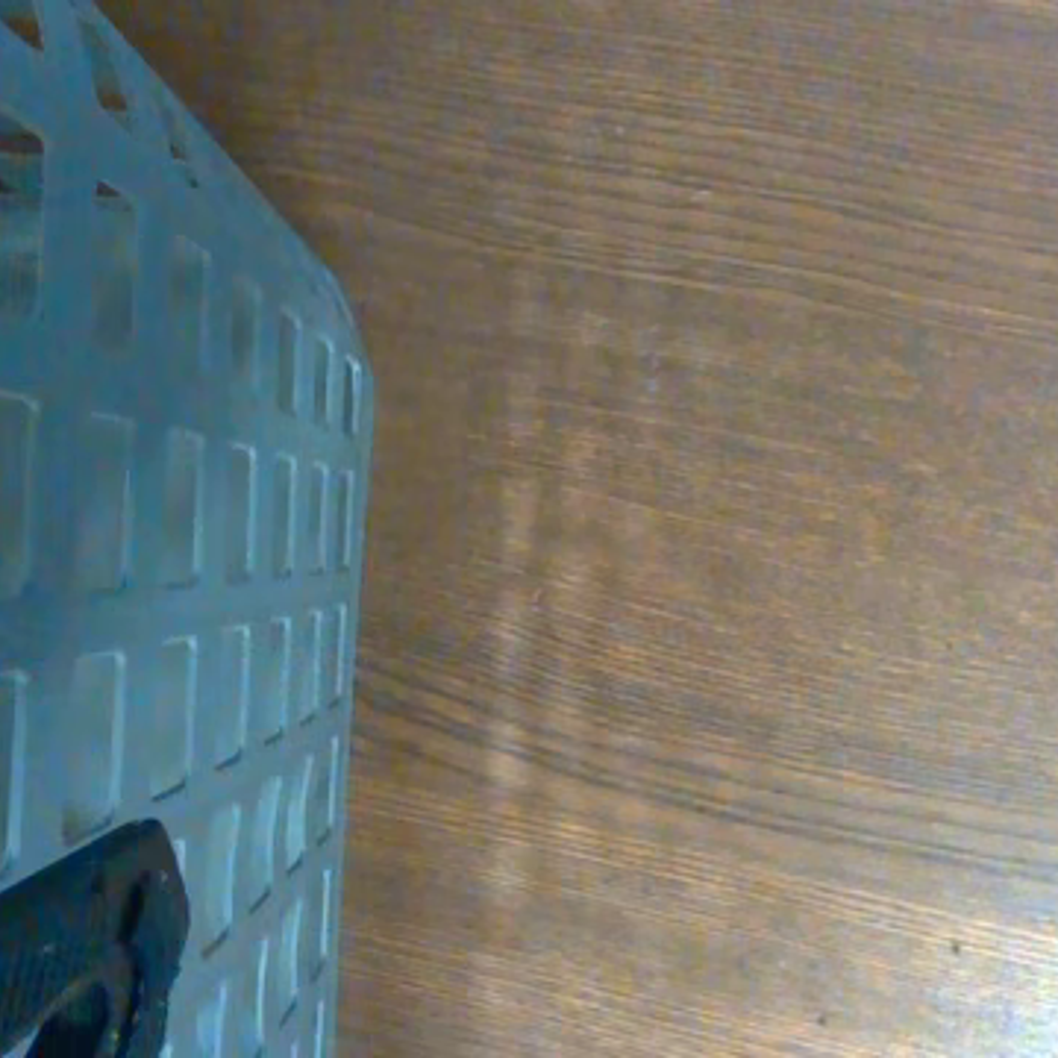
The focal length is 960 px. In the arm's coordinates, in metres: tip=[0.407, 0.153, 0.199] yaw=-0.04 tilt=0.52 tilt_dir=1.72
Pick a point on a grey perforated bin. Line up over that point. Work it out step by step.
Grey perforated bin: pixel (45, 386)
Where the gripper would land: (725, 672)
Gap right in the picture ≈ -0.086 m
Gap up in the picture ≈ 0.055 m
Picture right, in the arm's axes = (cos(yaw), sin(yaw)) = (cos(-0.04), sin(-0.04)) = (0.999, -0.040)
Picture up, in the arm's axes = (-sin(yaw), cos(yaw)) = (0.040, 0.999)
Move = gap right × picture right + gap up × picture up = -0.086 × (0.999, -0.040) + 0.055 × (0.040, 0.999) = (-0.084, 0.058) m
Goal = tip + move = (0.407, 0.153) + (-0.084, 0.058) = (0.323, 0.211) m
Distance to move = √((-0.084)² + 0.058²) = 0.102 m
Lined up to begin with (within 0.02 m)? 0.102 ≥ 0.02, so no
